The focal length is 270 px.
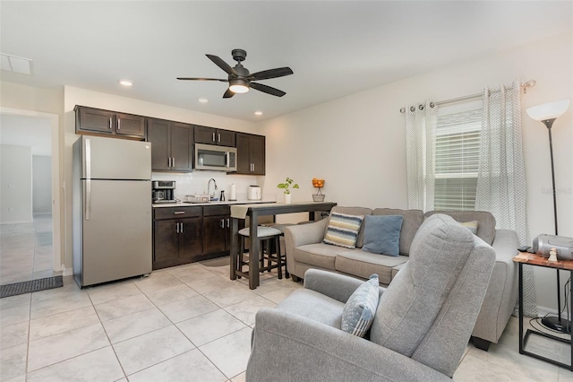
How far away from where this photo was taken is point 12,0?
1969 millimetres

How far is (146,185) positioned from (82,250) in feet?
3.43

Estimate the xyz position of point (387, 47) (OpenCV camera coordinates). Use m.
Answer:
(0.99, -1.40, 2.65)

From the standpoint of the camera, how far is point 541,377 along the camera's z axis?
68.8 inches

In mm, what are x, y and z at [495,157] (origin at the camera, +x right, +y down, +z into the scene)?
(2131, -342, 2758)

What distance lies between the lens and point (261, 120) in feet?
18.3

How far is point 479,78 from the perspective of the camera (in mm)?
2895

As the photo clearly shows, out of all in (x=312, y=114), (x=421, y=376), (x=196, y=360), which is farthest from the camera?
(x=312, y=114)

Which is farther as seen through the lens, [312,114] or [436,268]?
[312,114]

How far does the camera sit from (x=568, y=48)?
243 centimetres

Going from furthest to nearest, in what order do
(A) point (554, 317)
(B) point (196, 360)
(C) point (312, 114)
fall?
(C) point (312, 114)
(A) point (554, 317)
(B) point (196, 360)

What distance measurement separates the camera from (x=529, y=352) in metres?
1.98

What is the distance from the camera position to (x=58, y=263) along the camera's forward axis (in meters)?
3.87

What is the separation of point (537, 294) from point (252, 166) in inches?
174

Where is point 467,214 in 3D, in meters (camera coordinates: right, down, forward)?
(1.84, 0.24, 2.75)

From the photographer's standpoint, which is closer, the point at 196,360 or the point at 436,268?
the point at 436,268

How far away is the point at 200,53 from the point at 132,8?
75 cm

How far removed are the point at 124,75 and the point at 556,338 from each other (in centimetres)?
495

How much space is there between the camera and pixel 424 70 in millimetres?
3197

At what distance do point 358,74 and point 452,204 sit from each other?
189 centimetres

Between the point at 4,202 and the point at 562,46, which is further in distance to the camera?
the point at 4,202

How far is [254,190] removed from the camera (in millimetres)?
5453

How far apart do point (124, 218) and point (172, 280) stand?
3.33 feet
